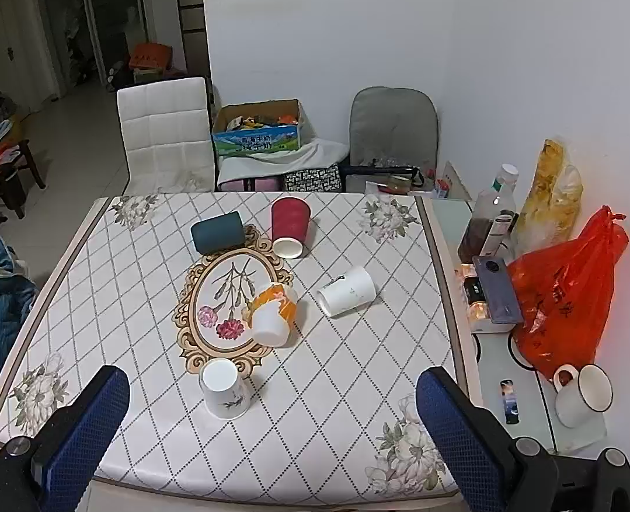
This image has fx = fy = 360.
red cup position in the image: 290,226
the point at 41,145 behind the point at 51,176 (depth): 0.41 meters
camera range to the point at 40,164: 2.41 meters
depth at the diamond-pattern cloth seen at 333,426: 0.49 meters
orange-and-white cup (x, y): 272,313
